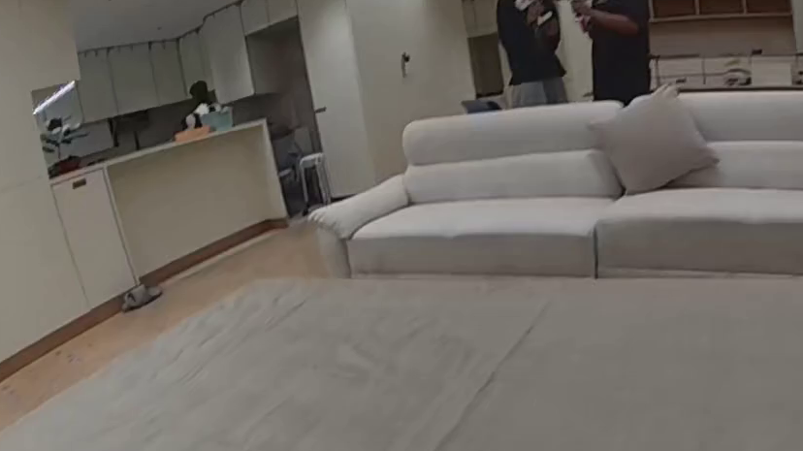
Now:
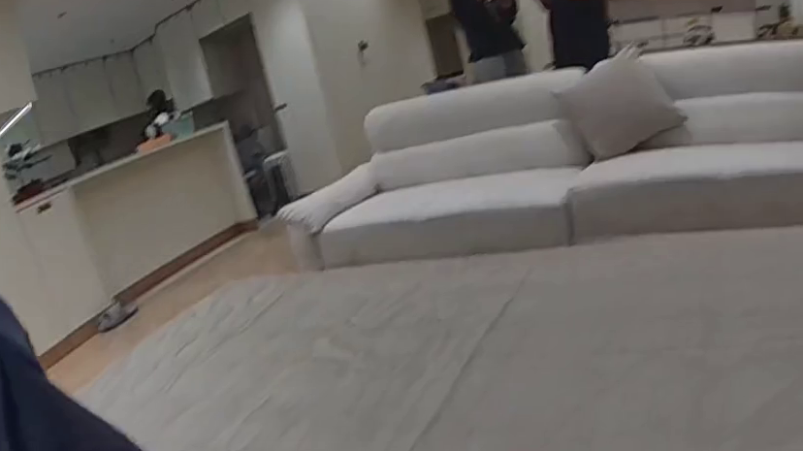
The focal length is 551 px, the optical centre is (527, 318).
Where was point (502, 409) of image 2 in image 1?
[516, 433]
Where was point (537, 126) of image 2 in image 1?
[571, 155]
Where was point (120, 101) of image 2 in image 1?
[162, 87]
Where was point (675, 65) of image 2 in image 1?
[711, 106]
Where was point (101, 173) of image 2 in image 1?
[137, 156]
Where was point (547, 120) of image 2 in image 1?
[581, 150]
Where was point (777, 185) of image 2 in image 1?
[802, 234]
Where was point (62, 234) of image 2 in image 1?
[94, 211]
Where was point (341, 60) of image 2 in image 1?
[383, 70]
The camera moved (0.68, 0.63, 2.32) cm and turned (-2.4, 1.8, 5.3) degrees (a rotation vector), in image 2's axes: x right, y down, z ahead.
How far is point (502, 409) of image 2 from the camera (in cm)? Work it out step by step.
Match in image 1: (516, 433)
Lens distortion: small
Without the rotation = (516, 433) rotated by (2.4, -1.8, -5.3) degrees = (508, 411)
Parallax in x = 508 - 502 = 6 px, too small to triangulate
Estimated depth ≈ 61.8 cm
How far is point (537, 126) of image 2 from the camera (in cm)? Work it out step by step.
Match in image 1: (571, 155)
Lens distortion: small
Without the rotation = (571, 155) rotated by (2.4, -1.8, -5.3) degrees = (538, 127)
Parallax in x = 538 - 537 = 1 px, too small to triangulate
Estimated depth ≈ 239.6 cm
